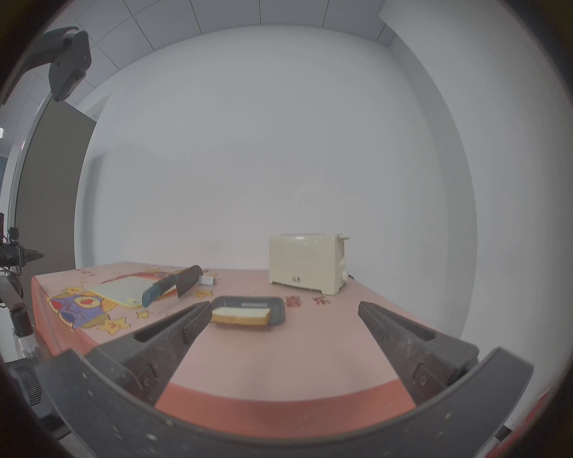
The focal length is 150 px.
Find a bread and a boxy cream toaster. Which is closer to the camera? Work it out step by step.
Bread: at (229, 315), depth: about 21.2 cm
Boxy cream toaster: at (309, 261), depth: about 39.7 cm
Depths: 21.2 < 39.7
Closer: bread
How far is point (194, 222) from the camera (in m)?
0.671
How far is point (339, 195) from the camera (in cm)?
69.8
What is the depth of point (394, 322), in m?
0.061
